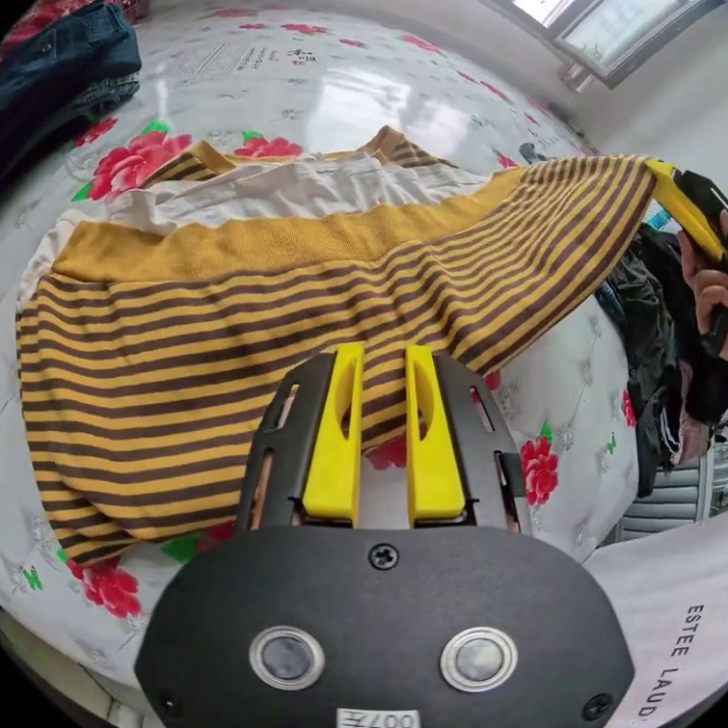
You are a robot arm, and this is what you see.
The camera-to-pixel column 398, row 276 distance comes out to 19.4cm.
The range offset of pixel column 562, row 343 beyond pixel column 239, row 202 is 9.5cm.
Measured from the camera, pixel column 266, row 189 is 19.7cm away.
